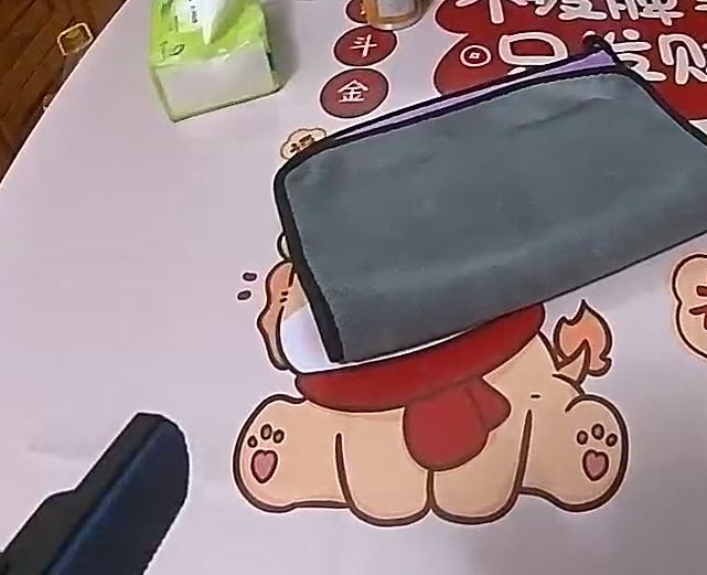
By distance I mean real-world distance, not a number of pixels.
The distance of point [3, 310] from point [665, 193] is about 18.7 inches.
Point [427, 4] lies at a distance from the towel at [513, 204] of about 11.1 inches.
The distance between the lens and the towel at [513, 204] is 16.7 inches.
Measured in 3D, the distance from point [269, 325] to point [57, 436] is 6.1 inches.
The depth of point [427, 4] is 23.8 inches.
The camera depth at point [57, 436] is 15.5 inches.
